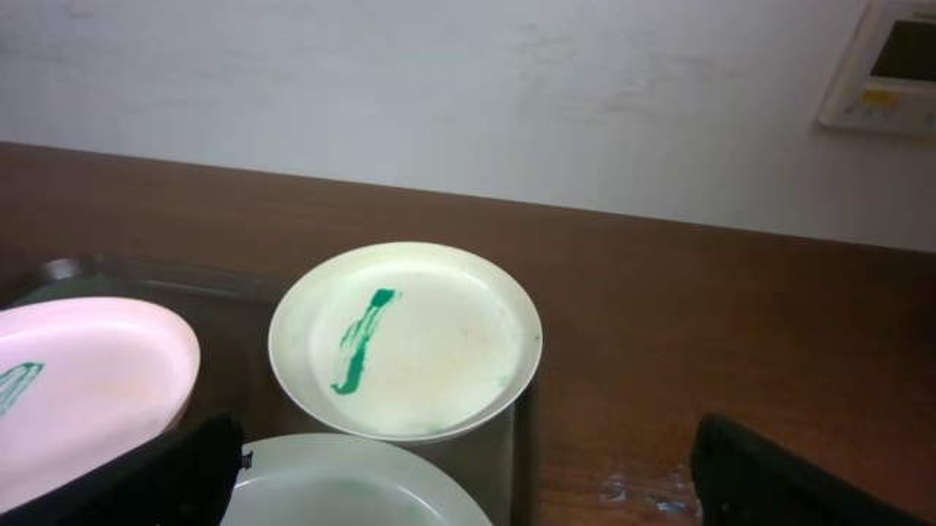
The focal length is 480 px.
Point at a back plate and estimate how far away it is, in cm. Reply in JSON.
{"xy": [405, 339], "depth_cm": 35.0}
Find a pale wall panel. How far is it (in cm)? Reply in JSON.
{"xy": [889, 66], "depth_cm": 49.1}
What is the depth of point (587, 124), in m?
0.57
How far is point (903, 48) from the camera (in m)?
0.48
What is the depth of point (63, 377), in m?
0.30
